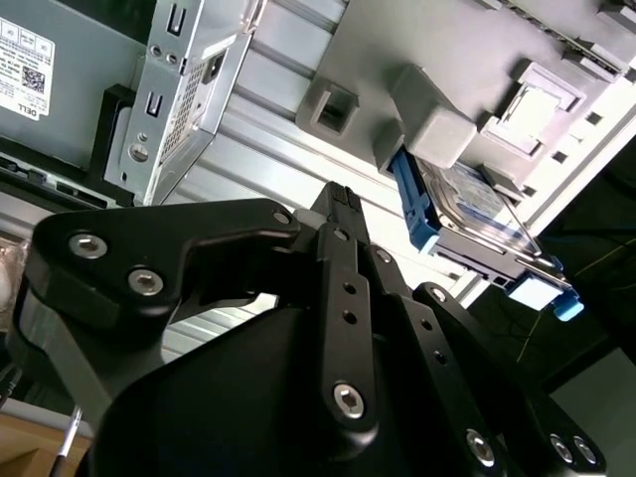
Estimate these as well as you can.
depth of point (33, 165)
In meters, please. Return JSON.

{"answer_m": 0.202}

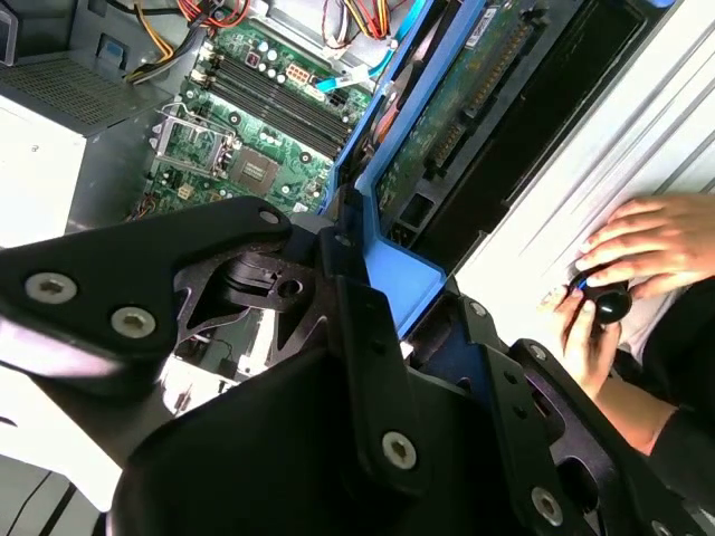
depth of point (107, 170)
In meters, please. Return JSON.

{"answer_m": 0.342}

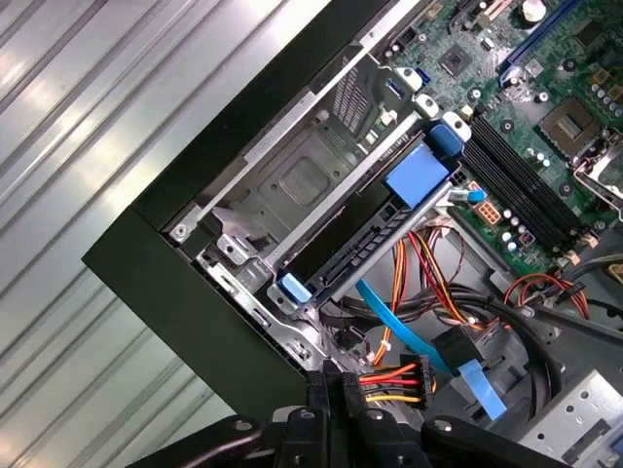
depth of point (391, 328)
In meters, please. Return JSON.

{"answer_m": 0.239}

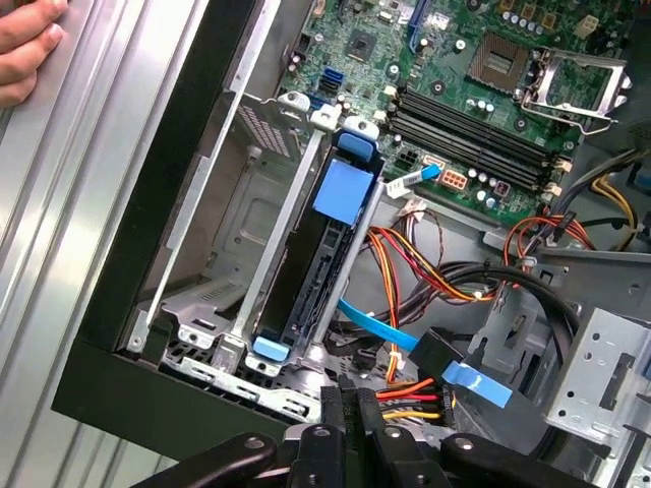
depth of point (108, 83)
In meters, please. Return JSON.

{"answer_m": 0.346}

